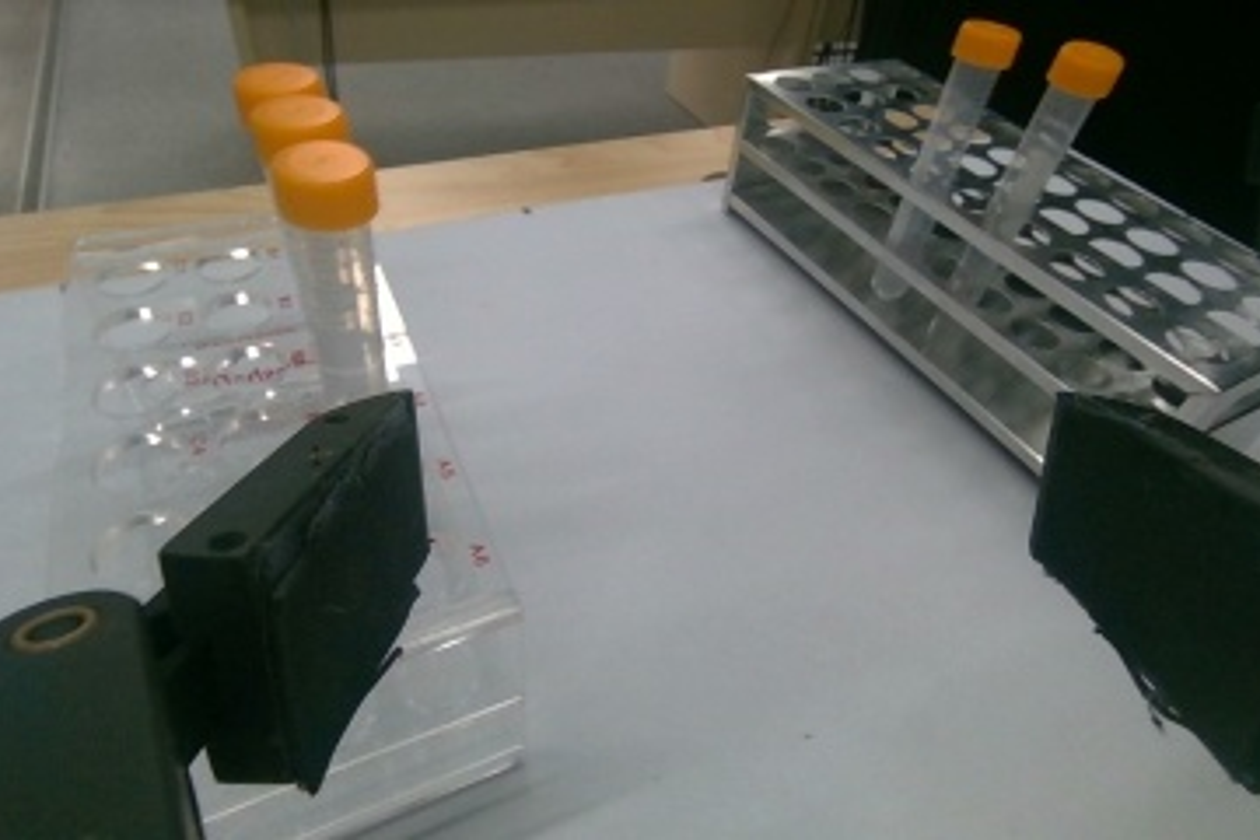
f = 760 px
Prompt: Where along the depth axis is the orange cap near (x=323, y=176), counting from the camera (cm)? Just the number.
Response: 16

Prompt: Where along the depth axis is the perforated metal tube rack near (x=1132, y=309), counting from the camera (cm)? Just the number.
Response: 25

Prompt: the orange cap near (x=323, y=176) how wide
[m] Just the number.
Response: 0.02

